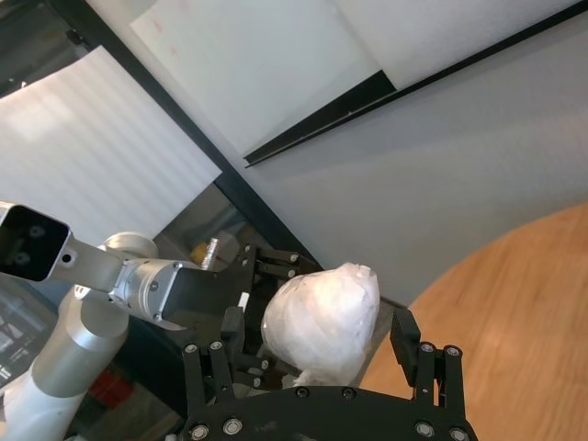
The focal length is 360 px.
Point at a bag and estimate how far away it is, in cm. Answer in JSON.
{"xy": [322, 322], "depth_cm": 14.2}
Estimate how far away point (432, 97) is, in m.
0.627
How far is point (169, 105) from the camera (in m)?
2.076
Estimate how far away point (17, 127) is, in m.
1.780
